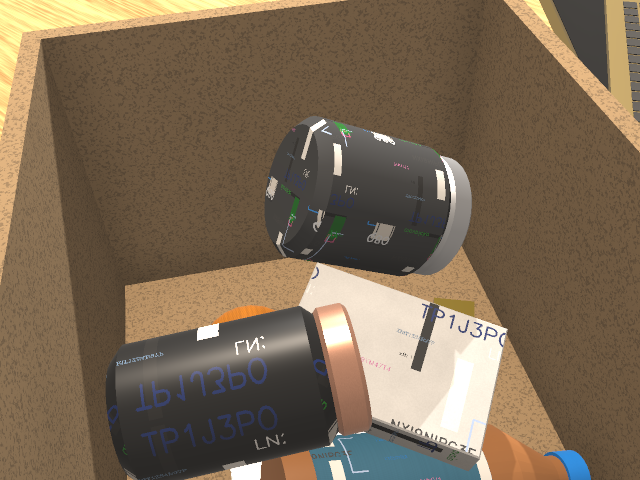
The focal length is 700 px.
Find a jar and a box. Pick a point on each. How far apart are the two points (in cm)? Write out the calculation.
Jar: at (236, 393), depth ≈ 28.3 cm
Box: at (418, 365), depth ≈ 35.9 cm
Difference across the image ≈ 8.5 cm
Depth difference = 35.9 − 28.3 = 7.6 cm
Distance = √(difference across the image² + depth difference²) = √(8.5² + 7.6²) = 11.4 cm
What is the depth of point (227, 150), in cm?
49.1
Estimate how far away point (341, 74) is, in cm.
46.8
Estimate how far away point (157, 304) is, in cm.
54.5
